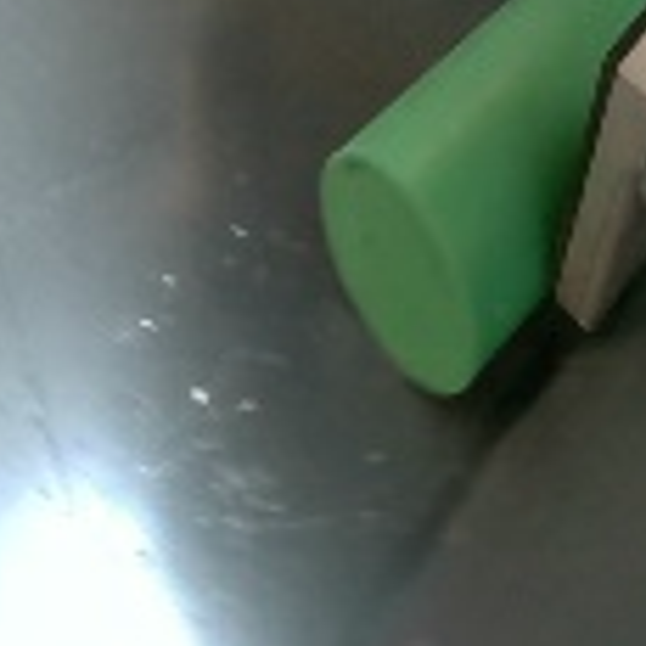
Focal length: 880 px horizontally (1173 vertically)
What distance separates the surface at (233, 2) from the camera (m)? 0.174 m.
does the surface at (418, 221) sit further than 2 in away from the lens Yes.
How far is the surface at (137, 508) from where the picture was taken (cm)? 13.4 cm.
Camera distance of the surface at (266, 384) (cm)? 14.3 cm.
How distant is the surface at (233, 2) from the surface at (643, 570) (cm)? 11.4 cm.
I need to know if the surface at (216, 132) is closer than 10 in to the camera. Yes.
